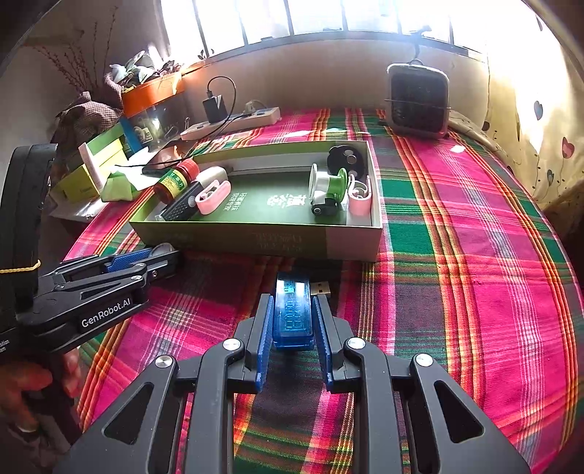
Distance of the point at x=240, y=283 from the lens? Measure in cm. Round it. Say it as you would aloud.
seventeen centimetres
Depth-wise, the point at x=163, y=141 or the point at x=178, y=287: which comes first?
the point at x=178, y=287
In this picture, how far from the camera is the point at x=348, y=333? Measure in cm. Round it. Say it as you would aloud.
nine centimetres
distance from camera to the point at x=298, y=336? Measure in cm. Round it. Say it as you would aloud.
eleven centimetres
How much deeper does the point at x=175, y=303 sit in the image than the point at x=259, y=349? Measure in cm. Round it. Say it as you would aloud.
eight centimetres
What is the distance between the point at x=348, y=333 and the point at x=298, y=336, measured point to point? Measure in cm. Round it. Say it as you would aloud.
three centimetres
Now find how far the point at x=259, y=349 is from the point at x=178, y=287. Measure in cm. Round it. Say it as you would aloud.
thirteen centimetres
